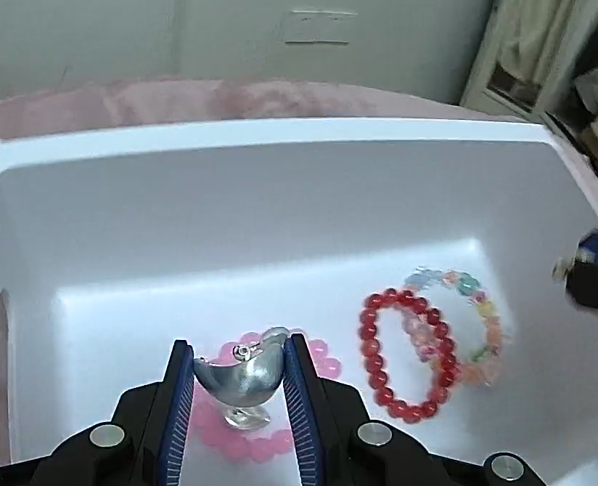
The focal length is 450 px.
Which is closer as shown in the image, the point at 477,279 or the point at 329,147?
the point at 329,147

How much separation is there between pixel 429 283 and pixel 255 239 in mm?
120

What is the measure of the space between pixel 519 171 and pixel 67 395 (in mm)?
279

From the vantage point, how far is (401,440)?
7.9 centimetres

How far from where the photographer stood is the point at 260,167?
18.3 centimetres

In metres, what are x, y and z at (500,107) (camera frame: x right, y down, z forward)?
(0.855, -0.549, 1.670)

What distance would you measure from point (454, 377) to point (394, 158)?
132mm

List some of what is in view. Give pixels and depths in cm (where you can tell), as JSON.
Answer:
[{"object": "pastel multicolour bracelet", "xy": [482, 312]}, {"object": "white bin", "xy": [155, 205], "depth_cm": 18.3}, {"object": "silver ingot-shaped charm", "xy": [238, 378], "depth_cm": 11.1}, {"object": "pink bead bracelet", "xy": [228, 440]}, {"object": "red bead bracelet", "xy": [401, 357]}]

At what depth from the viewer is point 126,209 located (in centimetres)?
17.9

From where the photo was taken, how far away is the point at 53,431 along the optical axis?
168mm

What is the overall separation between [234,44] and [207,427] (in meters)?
0.952

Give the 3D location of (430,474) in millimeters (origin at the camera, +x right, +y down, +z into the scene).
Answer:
(25, 41, 70)

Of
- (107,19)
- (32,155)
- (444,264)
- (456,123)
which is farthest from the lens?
(107,19)

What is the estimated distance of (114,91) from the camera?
0.305 m

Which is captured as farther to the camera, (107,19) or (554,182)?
(107,19)

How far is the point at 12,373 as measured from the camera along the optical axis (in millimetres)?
134

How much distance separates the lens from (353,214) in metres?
0.231

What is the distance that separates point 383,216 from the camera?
0.241m
